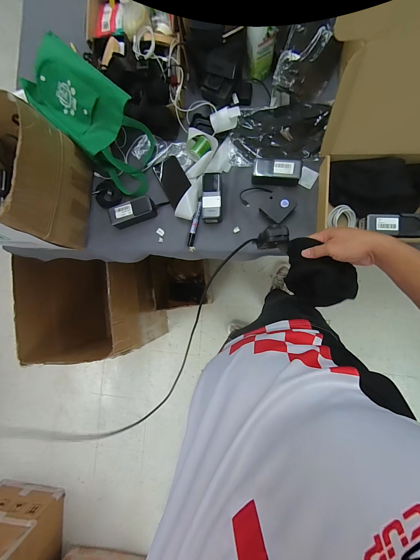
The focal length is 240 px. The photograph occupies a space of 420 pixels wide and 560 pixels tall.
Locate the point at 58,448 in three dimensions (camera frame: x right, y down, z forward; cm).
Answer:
(-88.3, 98.5, 138.5)

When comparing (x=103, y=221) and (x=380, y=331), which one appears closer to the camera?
(x=103, y=221)

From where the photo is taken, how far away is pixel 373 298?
1230mm

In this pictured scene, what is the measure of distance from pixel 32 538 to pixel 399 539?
194.2 centimetres

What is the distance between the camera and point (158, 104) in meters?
0.662

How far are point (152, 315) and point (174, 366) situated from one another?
415mm

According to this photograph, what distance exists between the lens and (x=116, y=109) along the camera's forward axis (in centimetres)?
62.0

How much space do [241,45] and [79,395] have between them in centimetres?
183.4

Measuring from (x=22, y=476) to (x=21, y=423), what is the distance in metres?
0.333

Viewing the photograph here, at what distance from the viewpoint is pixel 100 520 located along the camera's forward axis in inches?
56.36

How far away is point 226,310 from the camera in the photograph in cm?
139.3

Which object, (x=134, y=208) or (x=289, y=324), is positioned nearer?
(x=289, y=324)

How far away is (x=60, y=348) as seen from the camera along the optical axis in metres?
1.025

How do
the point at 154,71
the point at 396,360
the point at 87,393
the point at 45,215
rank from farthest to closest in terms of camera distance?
the point at 87,393 → the point at 396,360 → the point at 154,71 → the point at 45,215

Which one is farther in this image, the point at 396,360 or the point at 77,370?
the point at 77,370

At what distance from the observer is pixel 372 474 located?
15.3 cm

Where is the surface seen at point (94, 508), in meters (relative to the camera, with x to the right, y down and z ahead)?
(-0.696, 1.383, 1.432)

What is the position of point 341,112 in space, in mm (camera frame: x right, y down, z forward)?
(278, -356, 502)

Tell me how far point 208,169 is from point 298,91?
0.305m

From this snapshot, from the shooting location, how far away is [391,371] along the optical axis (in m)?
1.171

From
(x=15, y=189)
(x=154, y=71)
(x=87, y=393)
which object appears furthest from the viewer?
(x=87, y=393)

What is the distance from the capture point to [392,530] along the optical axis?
130mm

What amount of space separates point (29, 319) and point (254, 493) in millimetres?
1088
